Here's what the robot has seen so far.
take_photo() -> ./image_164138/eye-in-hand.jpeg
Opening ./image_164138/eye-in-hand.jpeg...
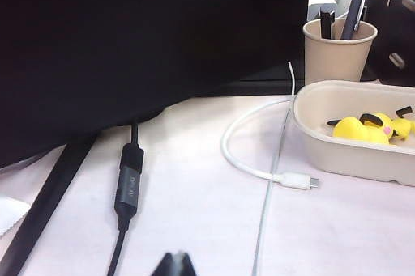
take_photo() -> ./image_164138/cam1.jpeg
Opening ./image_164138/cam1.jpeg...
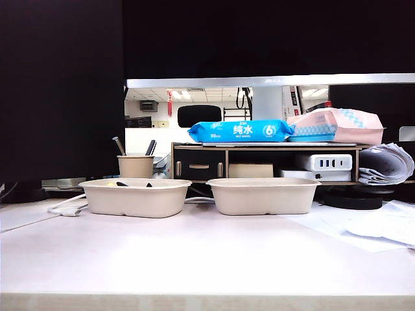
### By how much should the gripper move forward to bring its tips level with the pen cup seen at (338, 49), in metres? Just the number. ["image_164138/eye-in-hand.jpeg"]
0.295

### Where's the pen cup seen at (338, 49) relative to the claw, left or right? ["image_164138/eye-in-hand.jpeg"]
right

